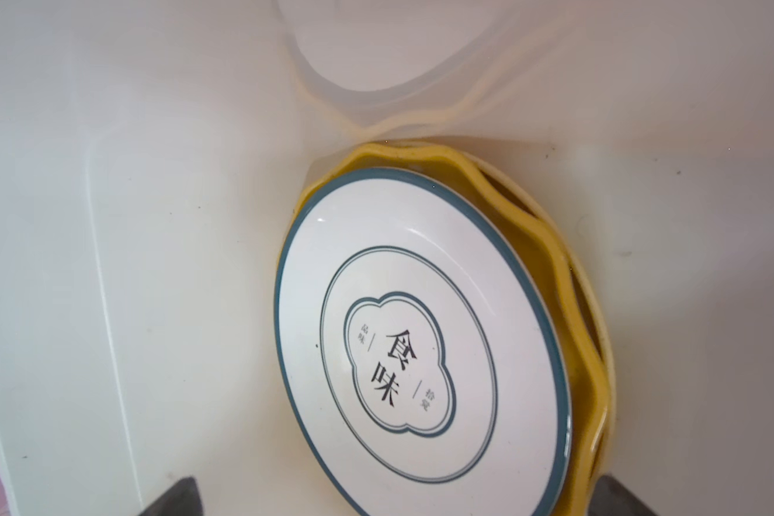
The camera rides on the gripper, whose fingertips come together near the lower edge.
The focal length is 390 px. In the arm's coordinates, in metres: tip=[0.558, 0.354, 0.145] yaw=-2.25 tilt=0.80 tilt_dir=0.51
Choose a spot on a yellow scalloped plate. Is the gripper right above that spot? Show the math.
Yellow scalloped plate: pixel (578, 359)
Where the gripper would land: (528, 386)
Gap right in the image: about 0.017 m
Gap up in the image: about 0.016 m
Image right, in the arm's axes = (cos(yaw), sin(yaw)) = (cos(-2.25), sin(-2.25)) = (-0.628, -0.778)
Image up, in the arm's axes = (-sin(yaw), cos(yaw)) = (0.778, -0.628)
Move = gap right * image right + gap up * image up = 0.017 * (-0.628, -0.778) + 0.016 * (0.778, -0.628) = (0.002, -0.023) m
Goal = tip + move = (0.558, 0.354) + (0.002, -0.023) = (0.560, 0.331) m
Distance to move = sqrt(0.002^2 + (-0.023)^2) = 0.023 m
Lined up (within 0.02 m)? 0.023 >= 0.02, so no
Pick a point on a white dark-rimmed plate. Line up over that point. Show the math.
White dark-rimmed plate: pixel (423, 359)
Where the gripper would land: (528, 386)
Gap right in the image: about -0.054 m
Gap up in the image: about -0.006 m, ignoring height (the point only appears above the landing spot because of the viewpoint)
Image right, in the arm's axes = (cos(yaw), sin(yaw)) = (cos(-2.25), sin(-2.25)) = (-0.628, -0.778)
Image up, in the arm's axes = (-sin(yaw), cos(yaw)) = (0.778, -0.628)
Move = gap right * image right + gap up * image up = -0.054 * (-0.628, -0.778) + (-0.006) * (0.778, -0.628) = (0.029, 0.046) m
Goal = tip + move = (0.558, 0.354) + (0.029, 0.046) = (0.587, 0.400) m
Distance to move = sqrt(0.029^2 + 0.046^2) = 0.054 m
Lined up already (within 0.02 m)? 0.054 >= 0.02, so no
